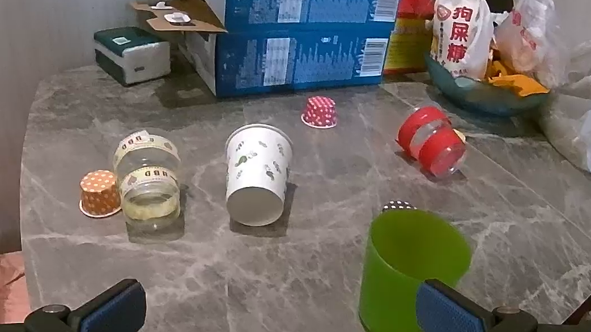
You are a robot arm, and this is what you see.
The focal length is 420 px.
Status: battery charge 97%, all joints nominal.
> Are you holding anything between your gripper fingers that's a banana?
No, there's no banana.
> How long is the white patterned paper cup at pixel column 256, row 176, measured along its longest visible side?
Estimated 9.8 centimeters.
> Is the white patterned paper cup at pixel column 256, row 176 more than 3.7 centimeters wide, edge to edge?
Yes
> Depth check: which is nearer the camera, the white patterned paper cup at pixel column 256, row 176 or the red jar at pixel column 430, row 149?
I'd say the white patterned paper cup.
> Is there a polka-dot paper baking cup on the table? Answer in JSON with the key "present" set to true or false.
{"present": true}
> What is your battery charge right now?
97%
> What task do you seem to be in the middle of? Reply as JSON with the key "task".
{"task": "probably picking up or sorting items on a table, though the exact goal isn't clear"}
